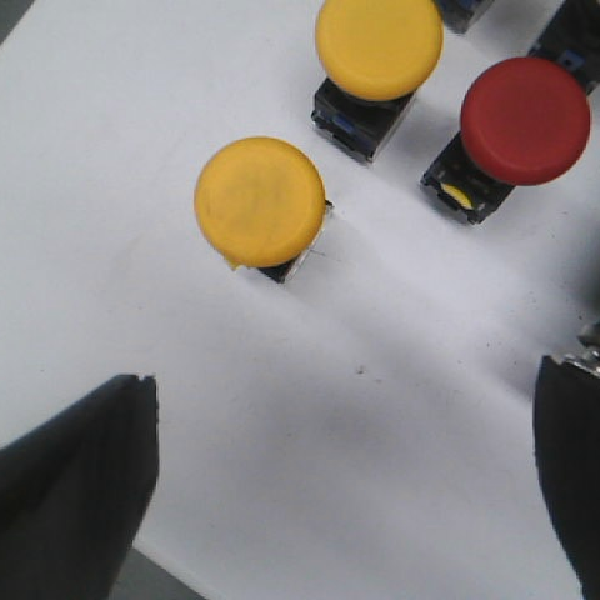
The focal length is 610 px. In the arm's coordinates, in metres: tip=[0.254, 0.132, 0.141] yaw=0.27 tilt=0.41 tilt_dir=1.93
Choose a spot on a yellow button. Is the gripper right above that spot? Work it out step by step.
Yellow button: pixel (378, 46)
Spot straight below the gripper: (348, 371)
Gap right in the picture ≈ 0.005 m
Gap up in the picture ≈ 0.104 m
Picture right, in the arm's axes = (cos(yaw), sin(yaw)) = (cos(0.27), sin(0.27)) = (0.964, 0.267)
Picture up, in the arm's axes = (-sin(yaw), cos(yaw)) = (-0.267, 0.964)
Move = gap right × picture right + gap up × picture up = 0.005 × (0.964, 0.267) + 0.104 × (-0.267, 0.964) = (-0.023, 0.102) m
Goal = tip + move = (0.254, 0.132) + (-0.023, 0.102) = (0.231, 0.234) m
Distance to move = √((-0.023)² + 0.102²) = 0.105 m
Lined up (within 0.02 m)? 0.105 ≥ 0.02, so no
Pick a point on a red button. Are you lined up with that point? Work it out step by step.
Red button: pixel (525, 115)
Spot straight below the gripper: (348, 371)
Gap right in the picture ≈ 0.049 m
Gap up in the picture ≈ 0.085 m
Picture right, in the arm's axes = (cos(yaw), sin(yaw)) = (cos(0.27), sin(0.27)) = (0.964, 0.267)
Picture up, in the arm's axes = (-sin(yaw), cos(yaw)) = (-0.267, 0.964)
Move = gap right × picture right + gap up × picture up = 0.049 × (0.964, 0.267) + 0.085 × (-0.267, 0.964) = (0.025, 0.095) m
Goal = tip + move = (0.254, 0.132) + (0.025, 0.095) = (0.279, 0.227) m
Distance to move = √(0.025² + 0.095²) = 0.098 m
Lined up (within 0.02 m)? 0.098 ≥ 0.02, so no
